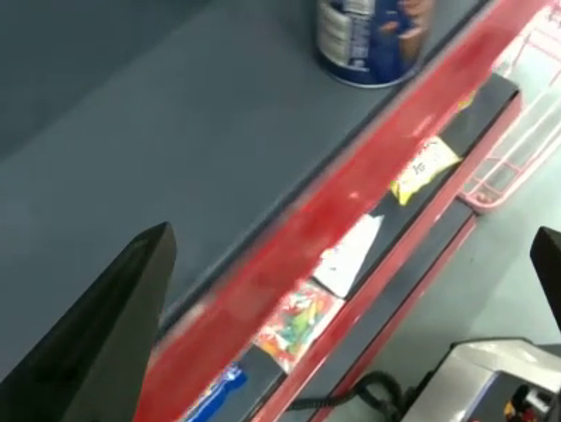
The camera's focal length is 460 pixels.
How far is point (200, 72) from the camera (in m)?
0.271
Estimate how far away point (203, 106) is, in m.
0.261
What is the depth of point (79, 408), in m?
0.075
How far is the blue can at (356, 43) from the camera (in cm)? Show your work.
Physical size ≈ 5.9 cm
Opposite edges: (317, 43), (422, 43)
Size in pixels = 422 - 317 = 105 px
Depth = focal length × physical size / size in pixels = 460 × 5.9 / 105 = 25.8 cm
